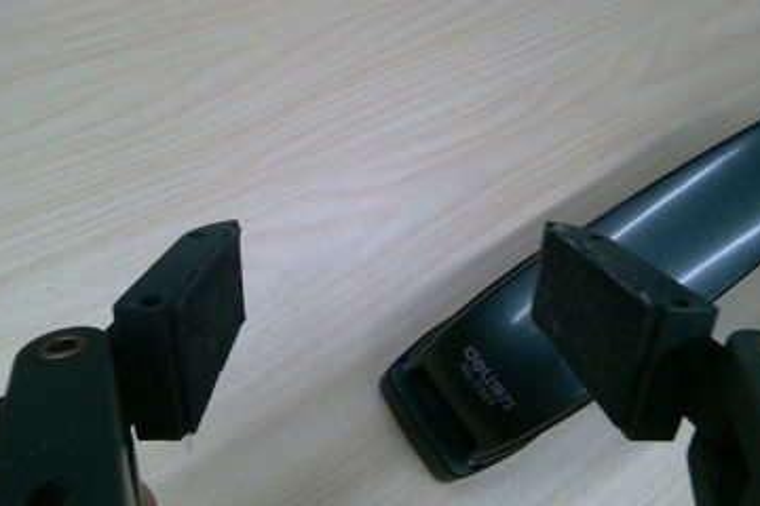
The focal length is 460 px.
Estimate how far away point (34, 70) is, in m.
0.24
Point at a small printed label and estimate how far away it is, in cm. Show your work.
Location: (490, 391)
Opposite edges: (464, 354), (505, 411)
Size in pixels = √((505 − 464)² + (411 − 354)²) = 70 px
Actual size ≈ 2.1 cm
Depth = focal length × actual size ÷ size in pixels = 460 × 2.1 ÷ 70 = 13.8 cm
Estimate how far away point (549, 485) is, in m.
0.17
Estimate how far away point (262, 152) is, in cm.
23.0
